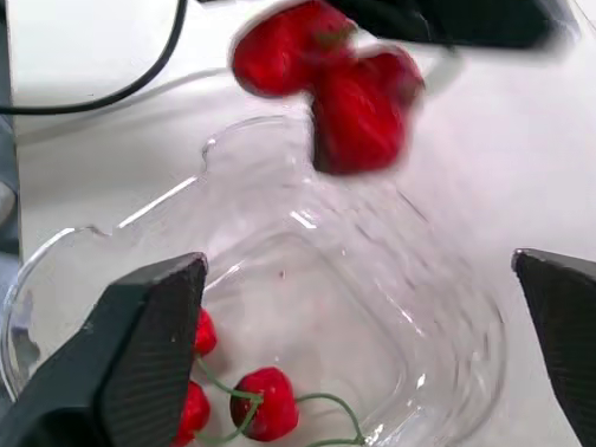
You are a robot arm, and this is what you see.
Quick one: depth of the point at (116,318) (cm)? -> 6.8
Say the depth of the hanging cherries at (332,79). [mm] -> 105
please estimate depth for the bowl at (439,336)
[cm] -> 22.7
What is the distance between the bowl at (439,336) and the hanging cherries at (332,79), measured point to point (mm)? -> 164
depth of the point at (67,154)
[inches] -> 11.1
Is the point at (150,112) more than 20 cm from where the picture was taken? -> Yes.
